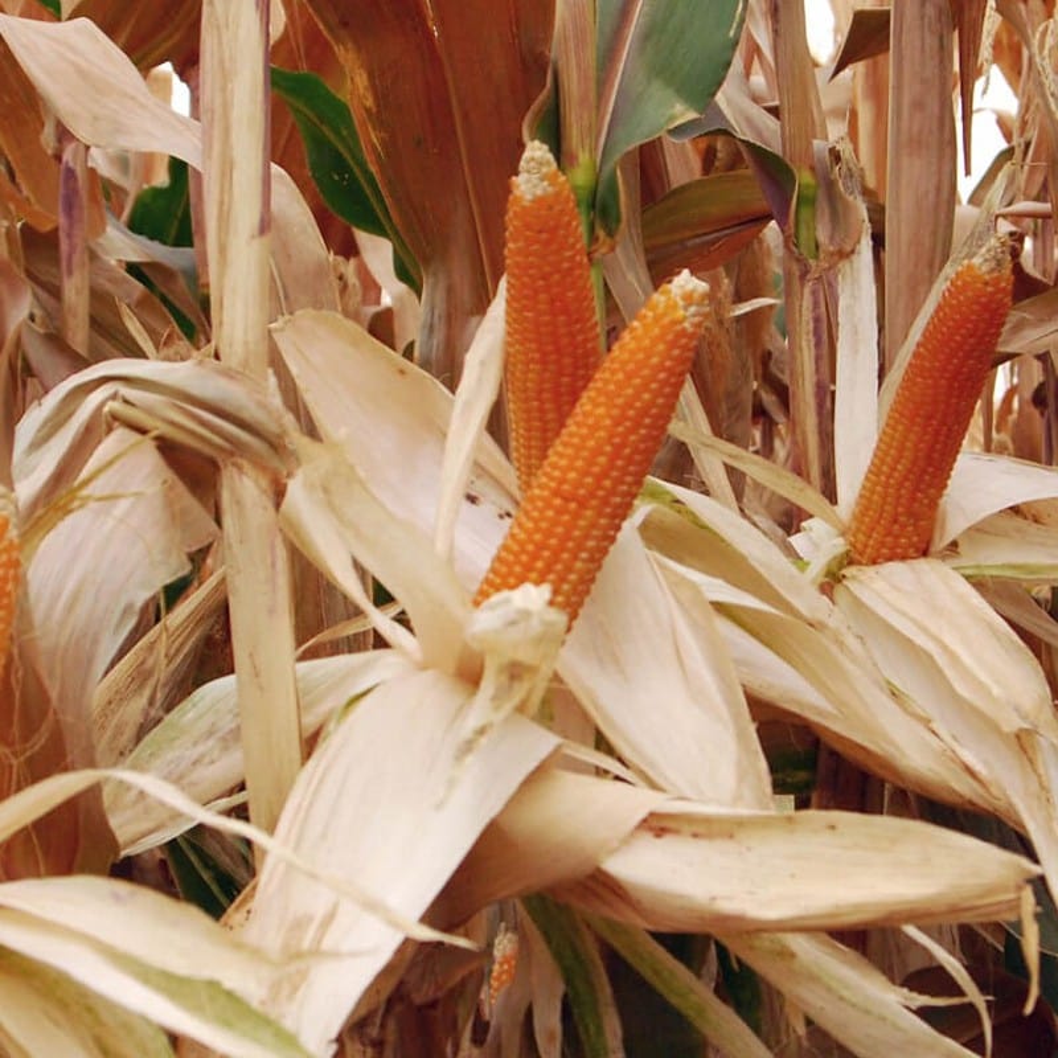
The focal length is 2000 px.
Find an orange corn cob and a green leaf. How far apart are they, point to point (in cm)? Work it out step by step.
Orange corn cob: pixel (602, 452), depth ≈ 80.3 cm
Green leaf: pixel (340, 162), depth ≈ 128.1 cm
Difference across the image ≈ 25.3 cm
Depth difference = 128.1 − 80.3 = 47.8 cm
Total distance = √(difference across the image² + depth difference²) = √(25.3² + 47.8²) = 54.1 cm
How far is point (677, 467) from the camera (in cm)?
121.4
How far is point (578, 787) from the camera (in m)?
0.77
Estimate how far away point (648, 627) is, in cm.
85.7
